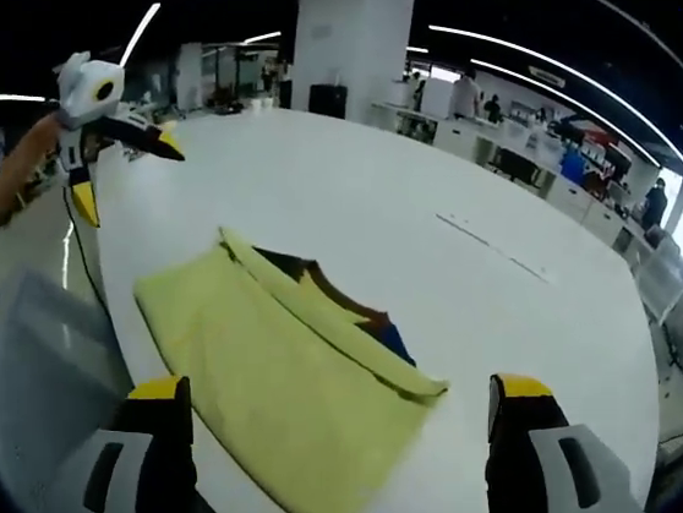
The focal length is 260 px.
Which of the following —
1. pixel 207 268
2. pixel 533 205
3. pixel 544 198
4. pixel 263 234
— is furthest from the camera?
pixel 544 198

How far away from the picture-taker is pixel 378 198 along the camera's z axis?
0.537 m

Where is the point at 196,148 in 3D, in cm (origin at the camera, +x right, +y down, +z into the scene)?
(-51.6, -39.0, 76.6)

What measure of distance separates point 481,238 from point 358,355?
14.53 inches

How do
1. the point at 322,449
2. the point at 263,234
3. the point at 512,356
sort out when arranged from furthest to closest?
the point at 263,234 → the point at 512,356 → the point at 322,449

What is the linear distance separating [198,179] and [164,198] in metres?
0.110

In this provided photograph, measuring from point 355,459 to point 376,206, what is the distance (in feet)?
1.437

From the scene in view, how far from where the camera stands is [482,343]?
0.275 m

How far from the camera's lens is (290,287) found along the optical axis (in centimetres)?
31.3

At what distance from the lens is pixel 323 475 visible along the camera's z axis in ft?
0.493

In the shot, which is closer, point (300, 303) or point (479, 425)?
point (479, 425)

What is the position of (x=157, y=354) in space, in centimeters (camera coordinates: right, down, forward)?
(-20.2, 10.5, 21.7)

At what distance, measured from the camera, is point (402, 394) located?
0.217m

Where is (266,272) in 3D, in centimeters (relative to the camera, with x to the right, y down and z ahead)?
(-9.8, 2.0, 32.7)

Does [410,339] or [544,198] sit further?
[544,198]

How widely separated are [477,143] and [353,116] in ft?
4.494

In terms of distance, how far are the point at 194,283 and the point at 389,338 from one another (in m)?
0.250

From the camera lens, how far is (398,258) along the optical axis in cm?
38.7

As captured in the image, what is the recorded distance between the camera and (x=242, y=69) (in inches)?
177.32

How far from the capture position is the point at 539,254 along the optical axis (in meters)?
0.457

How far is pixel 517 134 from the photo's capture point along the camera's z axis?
5.443ft

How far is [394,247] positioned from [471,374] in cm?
22.8

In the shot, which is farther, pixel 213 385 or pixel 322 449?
pixel 213 385
